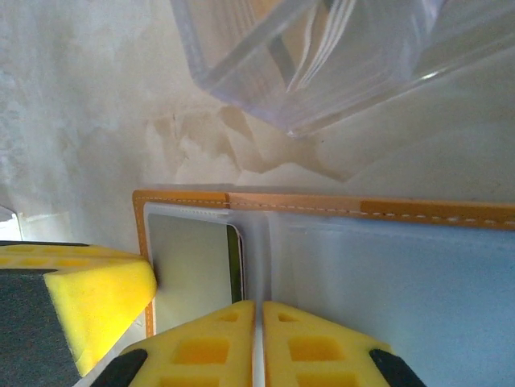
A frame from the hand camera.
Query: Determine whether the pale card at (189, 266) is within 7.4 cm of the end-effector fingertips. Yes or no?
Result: yes
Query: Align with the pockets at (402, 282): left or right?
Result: right
